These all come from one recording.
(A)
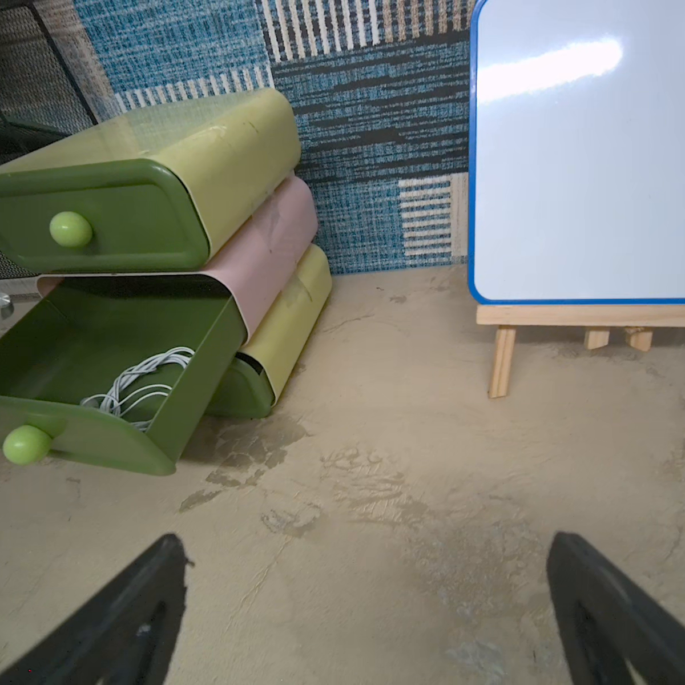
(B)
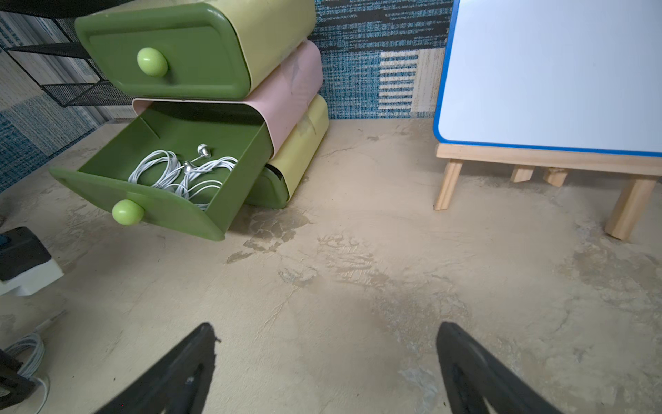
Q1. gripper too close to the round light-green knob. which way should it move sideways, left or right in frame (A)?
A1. right

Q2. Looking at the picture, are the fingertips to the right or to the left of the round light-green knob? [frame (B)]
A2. right

